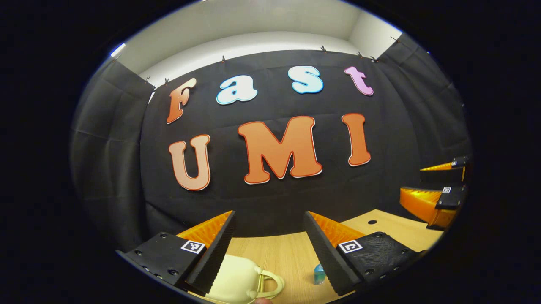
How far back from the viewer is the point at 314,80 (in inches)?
26.65

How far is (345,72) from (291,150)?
758 millimetres

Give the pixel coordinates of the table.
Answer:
[279,253]

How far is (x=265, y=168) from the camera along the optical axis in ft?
2.171

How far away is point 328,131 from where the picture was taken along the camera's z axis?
0.649 meters

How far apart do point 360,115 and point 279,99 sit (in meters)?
0.497

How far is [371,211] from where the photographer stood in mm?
635

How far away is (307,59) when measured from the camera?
0.682 m

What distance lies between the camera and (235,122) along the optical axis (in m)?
0.672

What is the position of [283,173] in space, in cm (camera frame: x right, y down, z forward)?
(6.8, 10.7, 65.4)

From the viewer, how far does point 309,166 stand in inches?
25.48

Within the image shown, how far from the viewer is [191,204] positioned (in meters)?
0.659

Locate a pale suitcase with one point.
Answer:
[234,278]

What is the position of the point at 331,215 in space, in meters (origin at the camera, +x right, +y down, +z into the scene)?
(0.352, 0.396, 0.644)

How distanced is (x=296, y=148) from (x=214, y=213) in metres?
0.613

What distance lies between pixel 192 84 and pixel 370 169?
1324 millimetres
